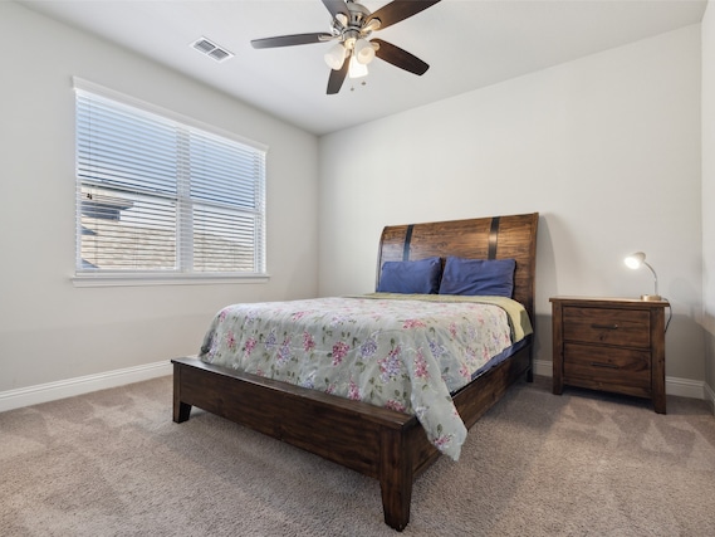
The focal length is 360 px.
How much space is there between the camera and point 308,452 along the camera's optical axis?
64.0 inches

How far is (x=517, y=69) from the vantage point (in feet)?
10.5

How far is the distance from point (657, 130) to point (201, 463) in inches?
146

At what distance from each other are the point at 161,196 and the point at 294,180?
5.43 feet

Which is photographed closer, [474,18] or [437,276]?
[474,18]

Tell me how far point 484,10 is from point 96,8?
2.64 m

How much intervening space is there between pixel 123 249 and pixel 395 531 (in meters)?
2.82

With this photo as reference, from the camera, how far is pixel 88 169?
2717 millimetres

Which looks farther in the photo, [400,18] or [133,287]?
[133,287]

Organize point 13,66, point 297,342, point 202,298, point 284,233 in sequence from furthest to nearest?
point 284,233 > point 202,298 > point 13,66 > point 297,342

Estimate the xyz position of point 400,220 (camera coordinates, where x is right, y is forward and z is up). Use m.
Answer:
(0.47, 4.02, 0.53)

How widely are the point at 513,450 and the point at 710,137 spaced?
2374mm

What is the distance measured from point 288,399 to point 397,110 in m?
3.40

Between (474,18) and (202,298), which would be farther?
(202,298)

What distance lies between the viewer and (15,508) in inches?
54.0

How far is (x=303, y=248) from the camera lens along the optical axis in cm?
453

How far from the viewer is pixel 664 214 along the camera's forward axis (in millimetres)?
2702

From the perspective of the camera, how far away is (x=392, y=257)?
3806 mm

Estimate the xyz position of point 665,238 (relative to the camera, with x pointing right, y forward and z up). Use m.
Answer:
(2.27, 2.69, 0.22)

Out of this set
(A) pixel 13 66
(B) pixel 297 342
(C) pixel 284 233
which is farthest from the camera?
(C) pixel 284 233

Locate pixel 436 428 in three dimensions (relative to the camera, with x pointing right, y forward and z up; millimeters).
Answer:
(282, 1296, -570)

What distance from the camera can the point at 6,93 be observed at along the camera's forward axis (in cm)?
235

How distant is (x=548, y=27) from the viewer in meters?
2.64
